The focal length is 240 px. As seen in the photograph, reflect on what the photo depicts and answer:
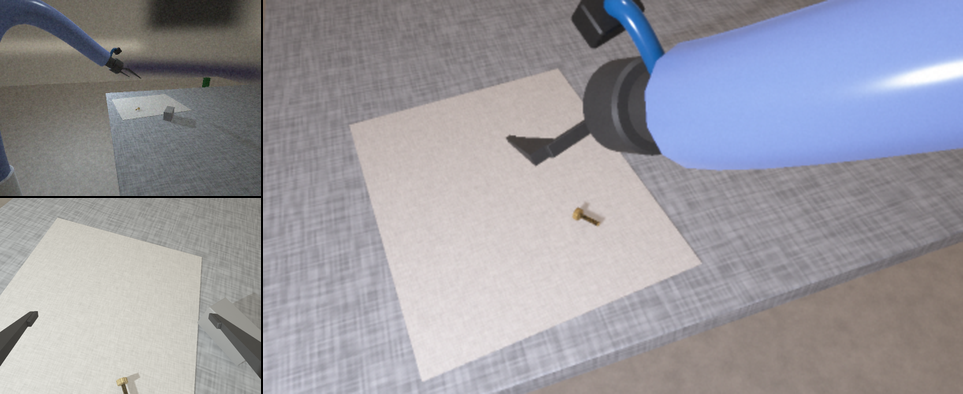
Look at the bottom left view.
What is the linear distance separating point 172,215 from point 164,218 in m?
0.026

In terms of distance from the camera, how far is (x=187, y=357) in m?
0.343

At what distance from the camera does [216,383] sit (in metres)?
0.329

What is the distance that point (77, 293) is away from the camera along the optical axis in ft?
1.241

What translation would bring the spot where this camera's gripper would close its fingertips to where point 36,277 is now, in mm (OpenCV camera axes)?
(-151, -43, 233)

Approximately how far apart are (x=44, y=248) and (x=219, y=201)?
0.469m

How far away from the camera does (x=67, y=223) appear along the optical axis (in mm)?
478

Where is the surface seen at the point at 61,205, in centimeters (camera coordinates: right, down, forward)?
(-15.1, -19.8, 51.3)

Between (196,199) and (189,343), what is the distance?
422 mm

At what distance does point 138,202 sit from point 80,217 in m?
0.153

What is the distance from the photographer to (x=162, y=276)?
0.432m

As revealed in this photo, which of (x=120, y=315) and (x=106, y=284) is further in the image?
(x=106, y=284)

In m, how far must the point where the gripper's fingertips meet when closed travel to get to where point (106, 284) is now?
0.254

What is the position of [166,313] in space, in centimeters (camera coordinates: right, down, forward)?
(5.8, 2.8, 38.4)

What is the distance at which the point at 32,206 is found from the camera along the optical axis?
1.628 feet

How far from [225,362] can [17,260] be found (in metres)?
0.372

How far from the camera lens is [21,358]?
0.987ft

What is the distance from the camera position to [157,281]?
42.2cm

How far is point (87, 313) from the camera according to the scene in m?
0.358

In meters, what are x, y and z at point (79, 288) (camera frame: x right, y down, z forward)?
(-0.082, -0.012, 0.384)

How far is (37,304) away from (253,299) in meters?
0.372
